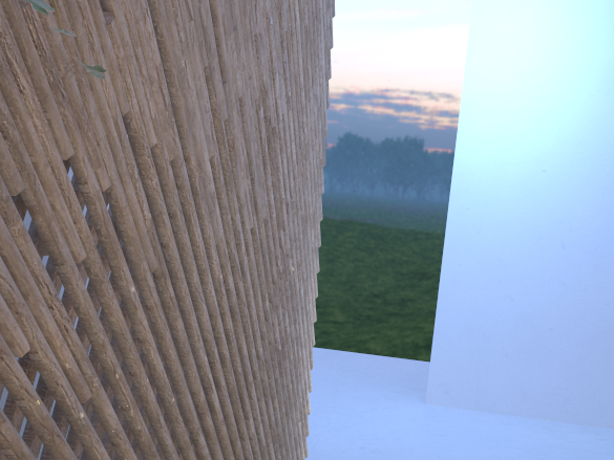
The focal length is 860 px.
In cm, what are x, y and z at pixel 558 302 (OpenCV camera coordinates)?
(234, 59, 841)

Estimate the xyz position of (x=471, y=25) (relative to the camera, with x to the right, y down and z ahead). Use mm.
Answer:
(1415, -1586, 8609)

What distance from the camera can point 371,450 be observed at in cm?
684

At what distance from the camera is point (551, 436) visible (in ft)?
25.5

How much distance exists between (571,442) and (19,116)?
23.3 ft

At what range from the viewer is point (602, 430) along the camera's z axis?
8.19 metres

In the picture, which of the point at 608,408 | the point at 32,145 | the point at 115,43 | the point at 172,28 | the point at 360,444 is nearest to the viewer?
the point at 32,145

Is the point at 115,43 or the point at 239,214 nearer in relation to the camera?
the point at 115,43

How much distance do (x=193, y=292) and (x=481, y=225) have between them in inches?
262

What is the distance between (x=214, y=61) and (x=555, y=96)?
6.59 m

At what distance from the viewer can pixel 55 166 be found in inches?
55.4

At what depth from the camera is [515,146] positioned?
335 inches

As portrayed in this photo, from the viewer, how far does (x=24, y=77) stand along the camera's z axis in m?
1.32

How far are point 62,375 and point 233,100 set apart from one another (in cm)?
124

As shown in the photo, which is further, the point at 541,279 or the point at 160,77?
the point at 541,279

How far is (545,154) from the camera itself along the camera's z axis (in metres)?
8.45

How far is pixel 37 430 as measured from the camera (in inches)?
52.3

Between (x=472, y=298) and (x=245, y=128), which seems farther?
(x=472, y=298)

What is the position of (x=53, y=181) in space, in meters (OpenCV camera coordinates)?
(-0.35, -0.05, 1.39)

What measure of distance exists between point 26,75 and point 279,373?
2.30 metres

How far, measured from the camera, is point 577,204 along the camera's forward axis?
838 cm

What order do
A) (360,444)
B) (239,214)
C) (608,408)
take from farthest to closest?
(608,408)
(360,444)
(239,214)

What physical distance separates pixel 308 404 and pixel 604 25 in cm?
525
